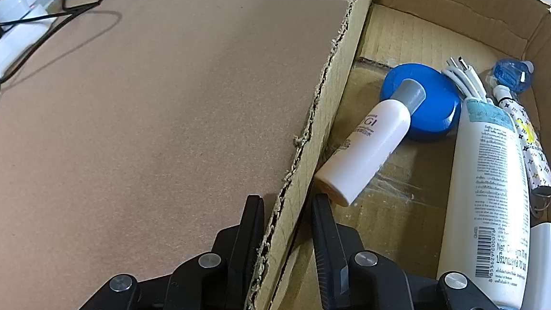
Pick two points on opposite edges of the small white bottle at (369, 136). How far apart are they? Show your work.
Real span ≈ 1.9 cm
Edge pixels: (357, 126), (389, 154)
Span in pixels = sqrt((389 - 357)^2 + (154 - 126)^2) = 43 px
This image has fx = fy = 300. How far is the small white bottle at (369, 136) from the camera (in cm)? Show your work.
Depth = focal length * real span / span in pixels = 300 * 1.9 / 43 = 13.3 cm
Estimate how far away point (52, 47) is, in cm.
20.1
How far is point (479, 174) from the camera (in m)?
0.113
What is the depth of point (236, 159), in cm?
15.1
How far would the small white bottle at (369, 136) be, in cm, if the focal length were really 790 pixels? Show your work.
Depth = focal length * real span / span in pixels = 790 * 1.9 / 43 = 34.9 cm
